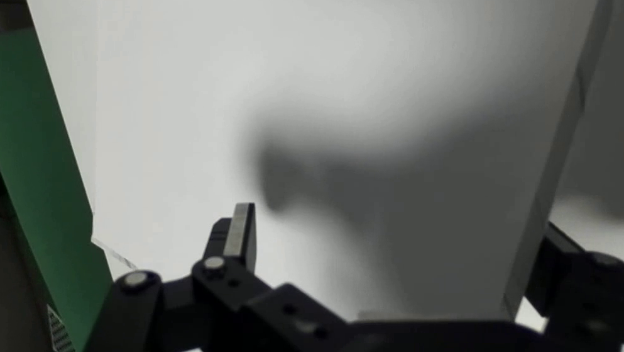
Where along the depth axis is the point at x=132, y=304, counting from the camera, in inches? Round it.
Roughly 4 in.
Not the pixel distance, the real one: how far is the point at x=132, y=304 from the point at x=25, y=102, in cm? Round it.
Roughly 42 cm.
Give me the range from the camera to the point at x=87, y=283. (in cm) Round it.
Roughly 45 cm.
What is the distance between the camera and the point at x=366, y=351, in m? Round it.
Roughly 0.08 m.
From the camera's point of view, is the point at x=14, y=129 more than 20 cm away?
Yes.
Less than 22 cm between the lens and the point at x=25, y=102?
No.
